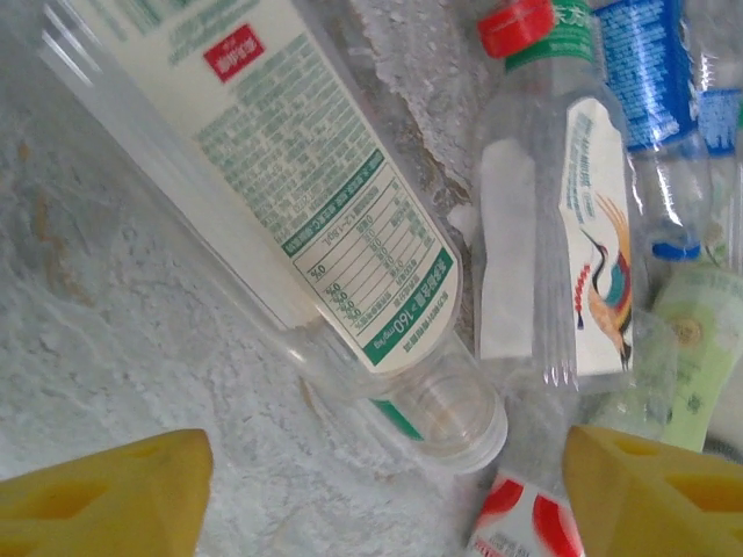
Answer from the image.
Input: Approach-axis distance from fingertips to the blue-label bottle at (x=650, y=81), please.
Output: About 187 mm, forward only.
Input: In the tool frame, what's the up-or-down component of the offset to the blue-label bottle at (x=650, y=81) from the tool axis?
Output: 63 mm up.
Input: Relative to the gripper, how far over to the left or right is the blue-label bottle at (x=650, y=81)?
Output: Maybe 138 mm right.
